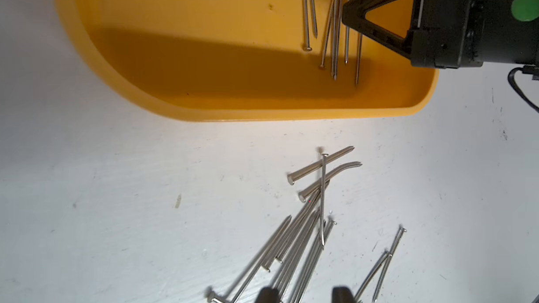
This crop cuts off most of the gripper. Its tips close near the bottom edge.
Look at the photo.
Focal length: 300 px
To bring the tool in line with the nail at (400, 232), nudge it right.
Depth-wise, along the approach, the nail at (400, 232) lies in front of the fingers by 17.0 cm.
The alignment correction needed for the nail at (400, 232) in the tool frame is 9.5 cm right and 13.9 cm down.
